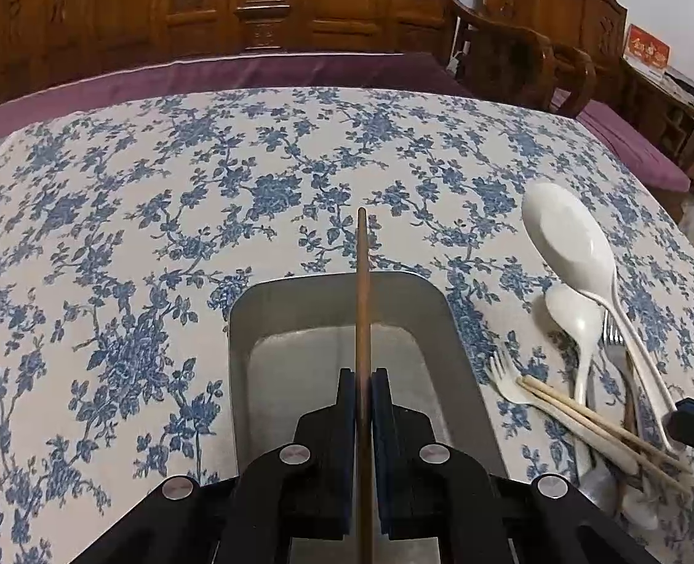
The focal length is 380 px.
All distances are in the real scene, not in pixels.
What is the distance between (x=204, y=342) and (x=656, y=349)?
39.5 cm

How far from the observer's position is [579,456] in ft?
0.675

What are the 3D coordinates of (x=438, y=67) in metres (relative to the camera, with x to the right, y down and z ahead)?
(0.266, -0.640, 0.977)

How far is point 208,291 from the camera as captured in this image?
0.266 m

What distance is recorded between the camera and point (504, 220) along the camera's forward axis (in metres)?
0.358

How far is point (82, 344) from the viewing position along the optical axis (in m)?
0.224

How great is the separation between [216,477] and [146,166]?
330 mm

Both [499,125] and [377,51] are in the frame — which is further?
[377,51]

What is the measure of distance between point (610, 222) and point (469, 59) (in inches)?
29.01

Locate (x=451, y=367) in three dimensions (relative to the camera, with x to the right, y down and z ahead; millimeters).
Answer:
(60, 49, 209)

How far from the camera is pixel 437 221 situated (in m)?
0.344

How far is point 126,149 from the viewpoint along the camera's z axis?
38.6 cm

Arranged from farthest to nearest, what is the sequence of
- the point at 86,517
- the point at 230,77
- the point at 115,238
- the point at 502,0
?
the point at 502,0 → the point at 230,77 → the point at 115,238 → the point at 86,517

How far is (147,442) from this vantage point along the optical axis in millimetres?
191

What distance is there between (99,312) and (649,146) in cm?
145.7

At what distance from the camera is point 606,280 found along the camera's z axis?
0.137m

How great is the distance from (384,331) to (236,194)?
7.63 inches

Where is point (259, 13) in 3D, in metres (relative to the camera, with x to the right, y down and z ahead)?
(-0.270, -0.803, 0.904)

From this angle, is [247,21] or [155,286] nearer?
[155,286]

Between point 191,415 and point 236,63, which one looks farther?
point 236,63

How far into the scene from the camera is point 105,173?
1.155ft

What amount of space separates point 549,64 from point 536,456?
0.734m

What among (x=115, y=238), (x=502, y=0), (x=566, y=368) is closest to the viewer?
(x=566, y=368)
